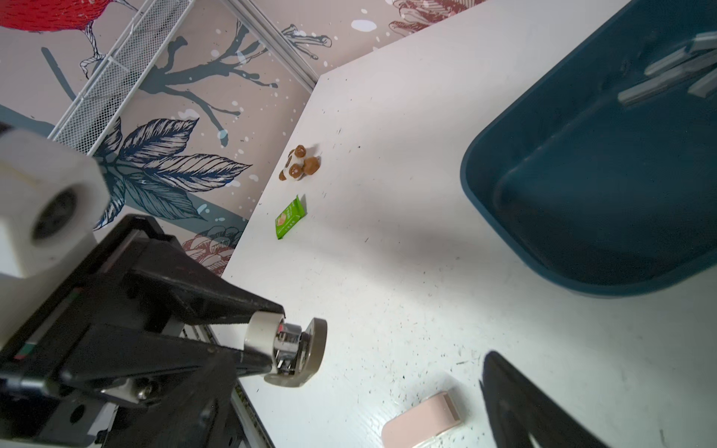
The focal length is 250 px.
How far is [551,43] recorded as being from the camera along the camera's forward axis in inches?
12.05

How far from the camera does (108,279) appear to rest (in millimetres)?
124

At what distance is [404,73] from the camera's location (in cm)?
48.2

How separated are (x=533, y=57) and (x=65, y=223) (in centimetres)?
44.2

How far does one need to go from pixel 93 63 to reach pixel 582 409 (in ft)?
2.87

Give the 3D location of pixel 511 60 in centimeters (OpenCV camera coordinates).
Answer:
(20.5, -19.9, 33.5)

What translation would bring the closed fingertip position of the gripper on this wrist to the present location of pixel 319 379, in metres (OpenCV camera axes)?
(-0.048, 0.146, 0.236)

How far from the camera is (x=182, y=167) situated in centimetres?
62.7

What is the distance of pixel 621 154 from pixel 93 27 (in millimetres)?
861

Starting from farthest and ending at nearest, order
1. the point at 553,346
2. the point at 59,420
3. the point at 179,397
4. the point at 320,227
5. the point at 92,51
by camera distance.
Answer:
1. the point at 92,51
2. the point at 320,227
3. the point at 553,346
4. the point at 59,420
5. the point at 179,397

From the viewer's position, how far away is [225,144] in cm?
68.3

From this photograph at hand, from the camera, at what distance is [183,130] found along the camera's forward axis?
61.8cm

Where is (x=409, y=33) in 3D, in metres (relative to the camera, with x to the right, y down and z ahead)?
(0.112, -0.380, 0.547)

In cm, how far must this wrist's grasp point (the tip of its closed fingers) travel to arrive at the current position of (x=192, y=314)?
12.5

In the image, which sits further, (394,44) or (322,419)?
(394,44)

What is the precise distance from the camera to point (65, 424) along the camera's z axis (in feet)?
0.36

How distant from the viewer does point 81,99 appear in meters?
0.48

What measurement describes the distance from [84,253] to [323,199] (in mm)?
370

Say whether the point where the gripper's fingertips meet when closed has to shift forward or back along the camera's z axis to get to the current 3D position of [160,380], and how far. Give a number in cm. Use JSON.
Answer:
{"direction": "forward", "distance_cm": 4.2}

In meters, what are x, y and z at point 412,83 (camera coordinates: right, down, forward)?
(0.099, -0.231, 0.454)

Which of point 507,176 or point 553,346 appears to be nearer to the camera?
point 553,346

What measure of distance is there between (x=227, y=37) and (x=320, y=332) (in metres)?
0.79

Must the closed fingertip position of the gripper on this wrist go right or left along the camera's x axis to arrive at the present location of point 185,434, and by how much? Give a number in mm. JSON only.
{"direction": "left", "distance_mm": 47}

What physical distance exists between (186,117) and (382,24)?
0.51 m

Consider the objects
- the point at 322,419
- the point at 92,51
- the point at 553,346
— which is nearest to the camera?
the point at 553,346

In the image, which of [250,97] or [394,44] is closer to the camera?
[394,44]

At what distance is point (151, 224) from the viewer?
157 millimetres
